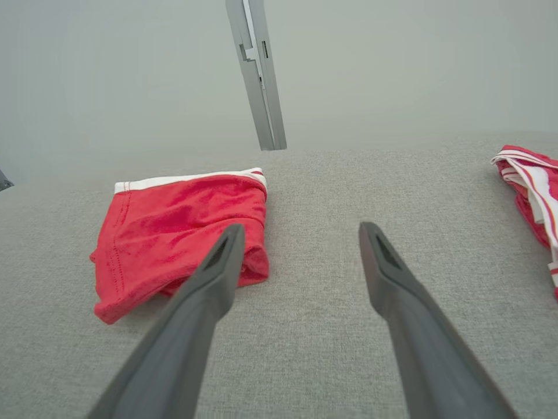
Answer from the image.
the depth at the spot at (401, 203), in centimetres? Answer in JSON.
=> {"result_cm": 29.0}
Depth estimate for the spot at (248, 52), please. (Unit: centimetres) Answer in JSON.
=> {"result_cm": 66.5}
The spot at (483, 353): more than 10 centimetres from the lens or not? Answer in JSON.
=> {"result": true}
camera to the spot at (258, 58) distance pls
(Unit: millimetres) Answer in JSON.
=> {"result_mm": 671}
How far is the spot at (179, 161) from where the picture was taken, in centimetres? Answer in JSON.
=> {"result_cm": 49.6}
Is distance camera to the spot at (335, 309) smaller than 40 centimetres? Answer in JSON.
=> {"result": true}
